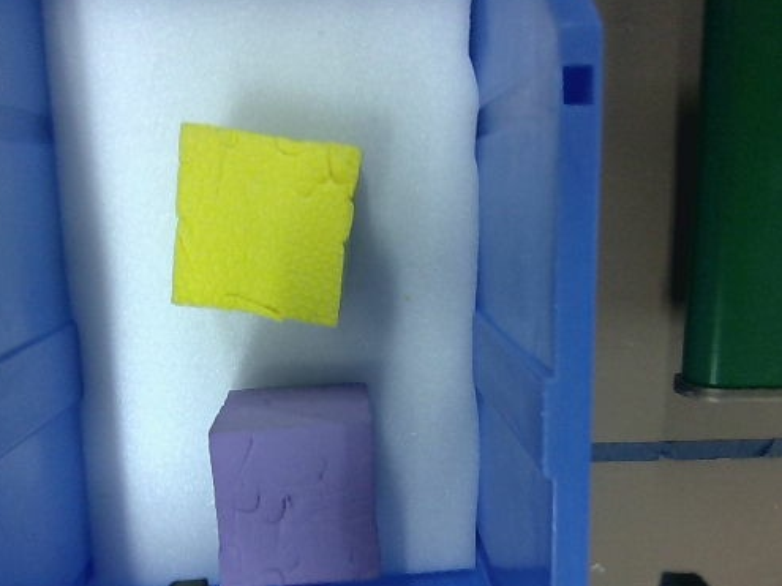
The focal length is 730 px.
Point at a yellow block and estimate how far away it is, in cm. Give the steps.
Location: (264, 201)
Edges: (247, 311), (272, 137)
Span in pixels = sqrt((272 - 247)^2 + (311 - 137)^2) = 176 px
True span: about 5.8 cm
Depth = focal length * true span / span in pixels = 730 * 5.8 / 176 = 24.1 cm
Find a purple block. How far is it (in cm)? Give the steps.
Location: (293, 450)
Edges: (287, 389), (303, 583)
Span in pixels = sqrt((303 - 287)^2 + (583 - 389)^2) = 195 px
True span: about 7.6 cm
Depth = focal length * true span / span in pixels = 730 * 7.6 / 195 = 28.5 cm
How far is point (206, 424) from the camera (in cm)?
31.5
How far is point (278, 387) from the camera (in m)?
0.312
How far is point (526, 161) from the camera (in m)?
0.230
